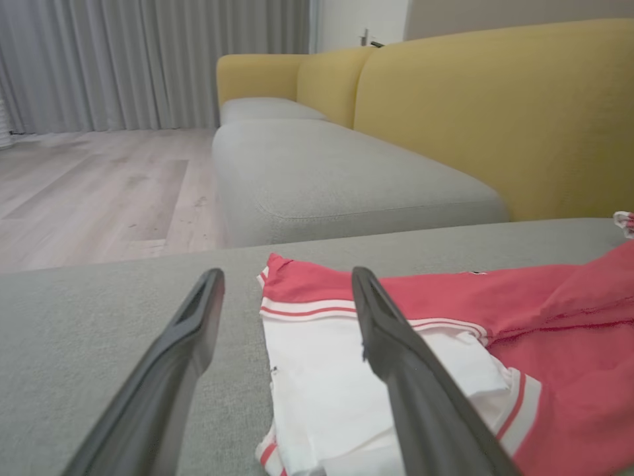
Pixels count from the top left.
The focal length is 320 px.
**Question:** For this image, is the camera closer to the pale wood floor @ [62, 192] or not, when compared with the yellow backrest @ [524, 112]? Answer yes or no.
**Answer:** no

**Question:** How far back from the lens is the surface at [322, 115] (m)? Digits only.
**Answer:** 1.81

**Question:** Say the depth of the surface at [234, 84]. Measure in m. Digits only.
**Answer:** 2.54

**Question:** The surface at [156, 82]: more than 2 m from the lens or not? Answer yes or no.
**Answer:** yes

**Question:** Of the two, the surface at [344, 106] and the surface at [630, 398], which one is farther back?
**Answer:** surface at [344, 106]

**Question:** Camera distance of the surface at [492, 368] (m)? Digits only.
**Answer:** 0.18

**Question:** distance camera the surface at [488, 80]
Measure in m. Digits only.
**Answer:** 0.81

